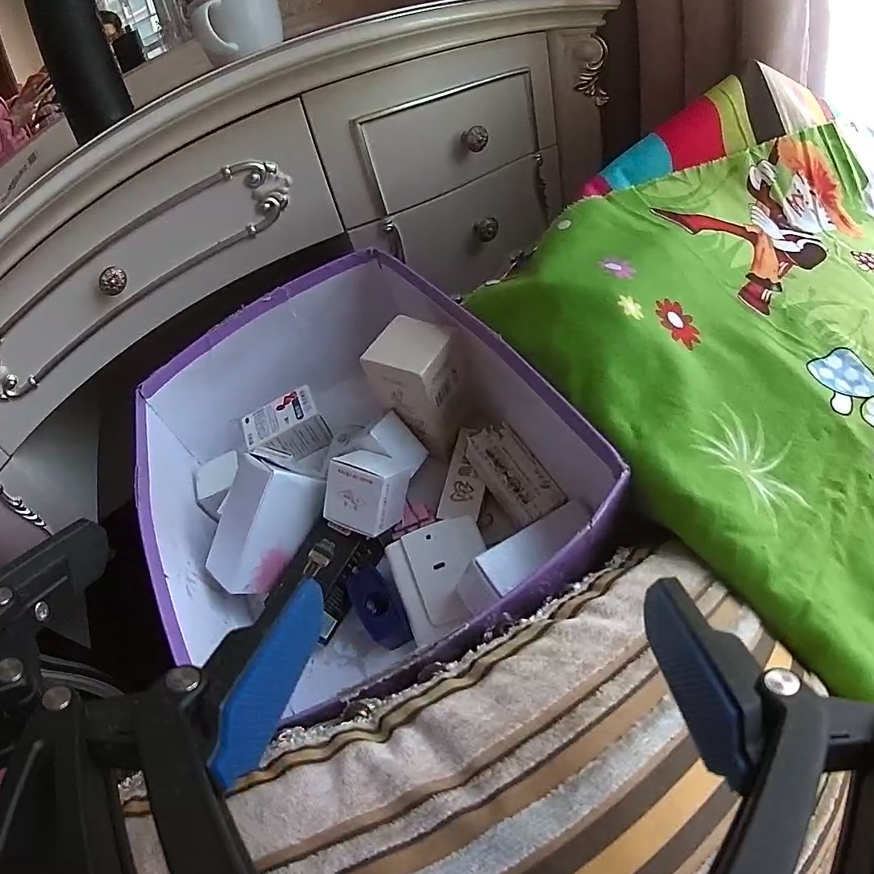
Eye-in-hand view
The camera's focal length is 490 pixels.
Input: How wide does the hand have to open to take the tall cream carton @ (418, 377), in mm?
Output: 83
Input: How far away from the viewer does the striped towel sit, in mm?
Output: 109
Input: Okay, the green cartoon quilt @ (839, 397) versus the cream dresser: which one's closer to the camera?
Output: green cartoon quilt
